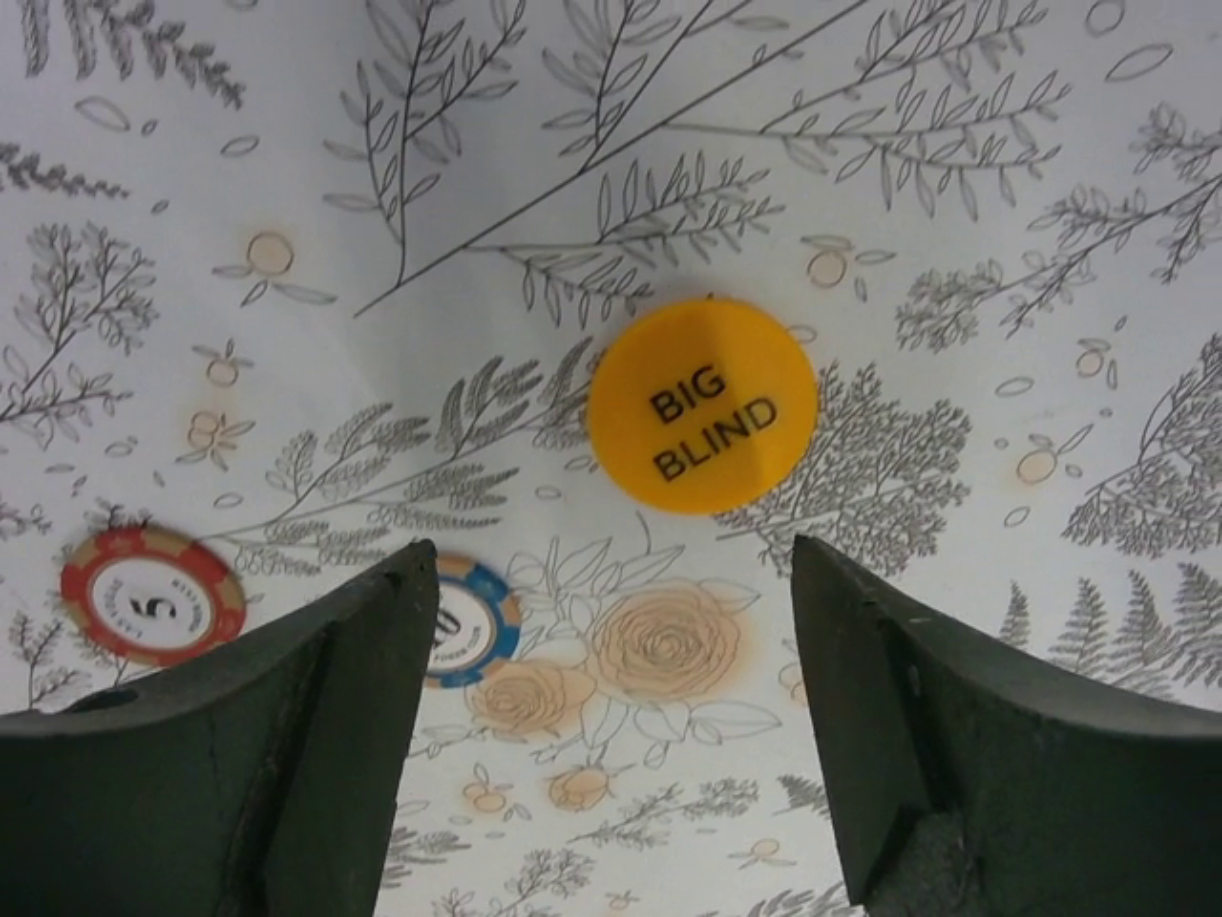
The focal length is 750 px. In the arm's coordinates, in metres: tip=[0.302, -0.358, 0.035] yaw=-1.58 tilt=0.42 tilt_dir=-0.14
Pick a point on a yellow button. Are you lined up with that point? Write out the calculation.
Yellow button: pixel (701, 415)
Spot straight below the gripper: (606, 501)
Offset right in the picture ~ 0.021 m
Offset up in the picture ~ 0.022 m
Picture right, in the arm's axes = (cos(yaw), sin(yaw)) = (cos(-1.58), sin(-1.58)) = (-0.009, -1.000)
Picture up, in the arm's axes = (-sin(yaw), cos(yaw)) = (1.000, -0.009)
Move = offset right * picture right + offset up * picture up = 0.021 * (-0.009, -1.000) + 0.022 * (1.000, -0.009) = (0.022, -0.021) m
Goal = tip + move = (0.302, -0.358) + (0.022, -0.021) = (0.324, -0.379) m
Distance to move = sqrt(0.022**2 + (-0.021)**2) = 0.030 m
Lined up (within 0.02 m)? 0.030 >= 0.02, so no
